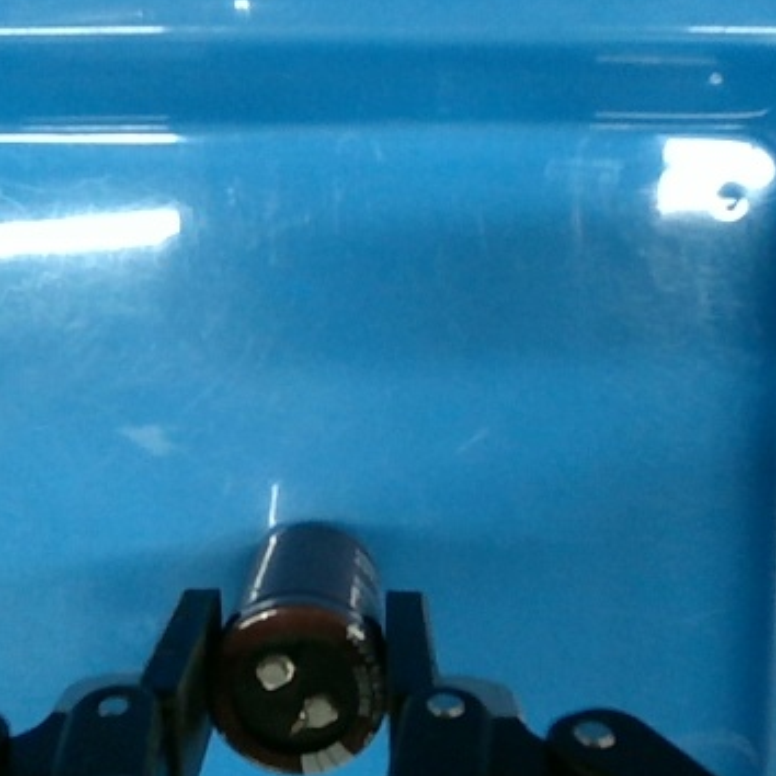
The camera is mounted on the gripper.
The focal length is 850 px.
the capacitor at (x=297, y=645) breadth (cm)	2.7
the capacitor at (x=297, y=645) z-depth (cm)	13.9
